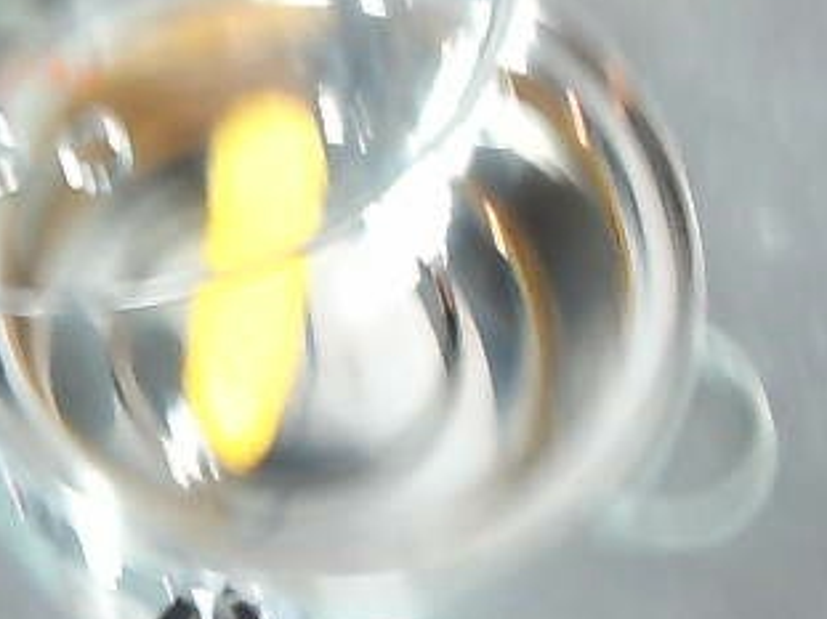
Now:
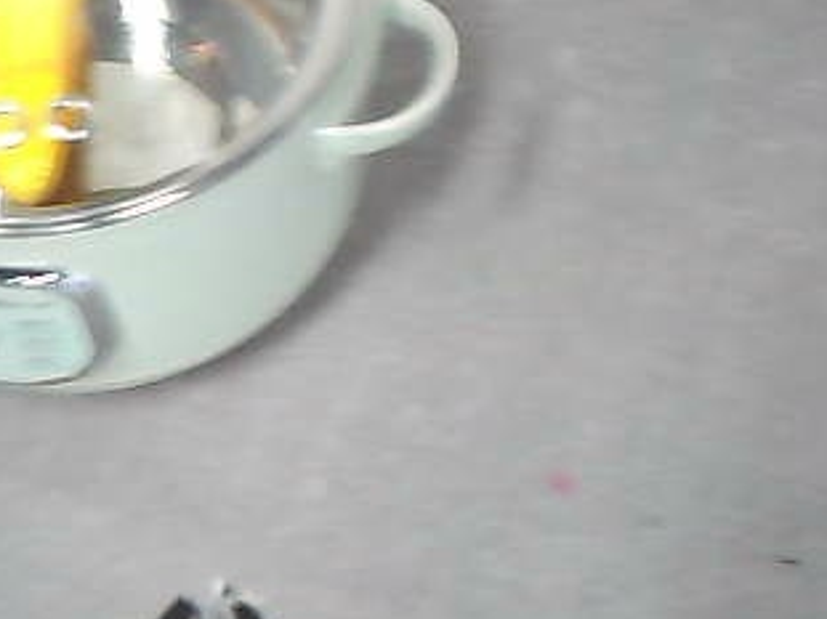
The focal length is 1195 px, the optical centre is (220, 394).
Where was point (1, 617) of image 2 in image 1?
out of view
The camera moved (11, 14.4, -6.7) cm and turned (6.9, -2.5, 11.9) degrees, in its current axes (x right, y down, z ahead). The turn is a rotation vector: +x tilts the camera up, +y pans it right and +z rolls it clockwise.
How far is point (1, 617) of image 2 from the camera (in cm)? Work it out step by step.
Same point in image 1: out of view, so can't triangulate
Depth ≈ 47.3 cm
